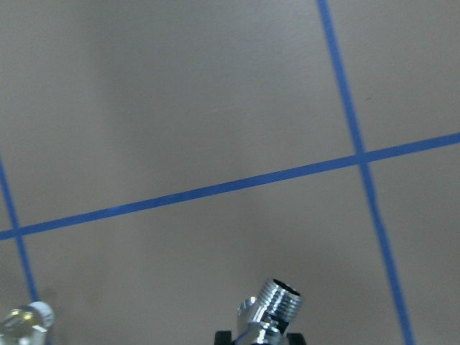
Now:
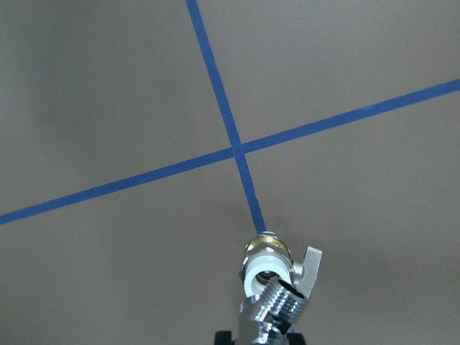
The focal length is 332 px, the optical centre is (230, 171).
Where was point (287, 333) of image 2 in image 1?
on the gripper
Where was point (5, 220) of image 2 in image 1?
out of view
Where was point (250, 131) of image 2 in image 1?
[37, 216]
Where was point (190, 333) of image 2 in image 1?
out of view
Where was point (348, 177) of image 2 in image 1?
[110, 261]
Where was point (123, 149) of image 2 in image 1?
out of view
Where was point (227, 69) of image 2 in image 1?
[21, 163]
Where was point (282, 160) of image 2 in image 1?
[61, 242]
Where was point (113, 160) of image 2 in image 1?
out of view
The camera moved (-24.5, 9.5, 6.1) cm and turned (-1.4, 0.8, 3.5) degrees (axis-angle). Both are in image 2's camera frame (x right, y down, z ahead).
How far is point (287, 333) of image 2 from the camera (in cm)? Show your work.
Match in image 1: it moves with the camera, so can't triangulate
Depth: about 14.1 cm
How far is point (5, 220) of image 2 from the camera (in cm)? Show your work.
Match in image 1: out of view, so can't triangulate
Depth: about 36.1 cm
